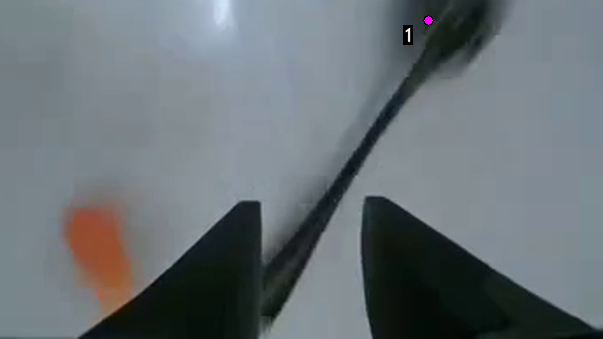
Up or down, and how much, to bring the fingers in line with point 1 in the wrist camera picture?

Up: 17 mm

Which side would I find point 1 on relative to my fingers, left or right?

Right

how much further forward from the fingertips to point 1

Approximately 128 mm

